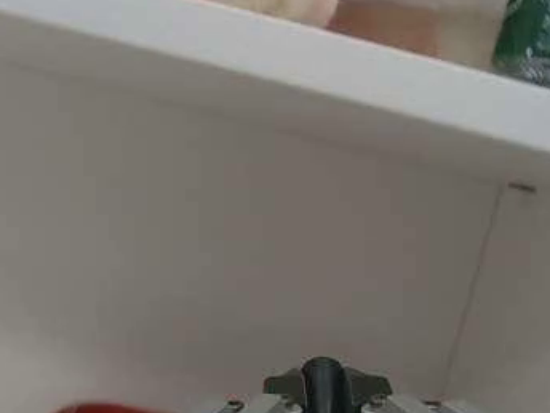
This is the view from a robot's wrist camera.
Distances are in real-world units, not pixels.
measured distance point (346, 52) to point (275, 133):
23.5 centimeters
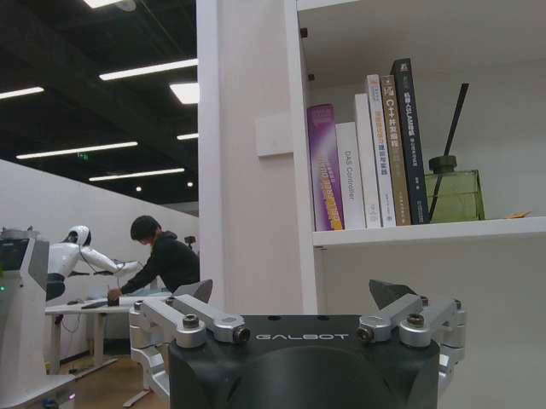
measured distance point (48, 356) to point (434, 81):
386.6 centimeters
